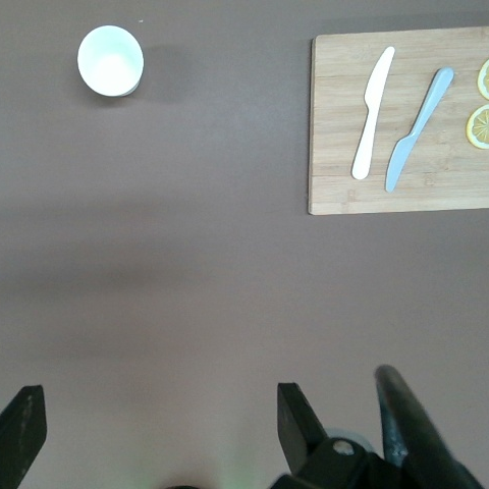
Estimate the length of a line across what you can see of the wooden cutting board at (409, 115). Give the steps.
True size ≈ 23.9 cm
Edge pixels: (409, 31), (409, 211)
Size in the image = 211 - 31 = 180 px
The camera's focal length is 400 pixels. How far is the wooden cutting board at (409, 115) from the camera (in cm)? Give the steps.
Distance from the camera = focal length · true size / size in the image = 400 · 23.9 / 180 = 53.1 cm
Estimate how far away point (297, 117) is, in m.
0.546
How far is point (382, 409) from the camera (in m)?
0.119
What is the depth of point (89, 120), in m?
0.549
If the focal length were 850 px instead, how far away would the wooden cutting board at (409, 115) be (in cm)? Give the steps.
Distance from the camera = focal length · true size / size in the image = 850 · 23.9 / 180 = 112.9 cm
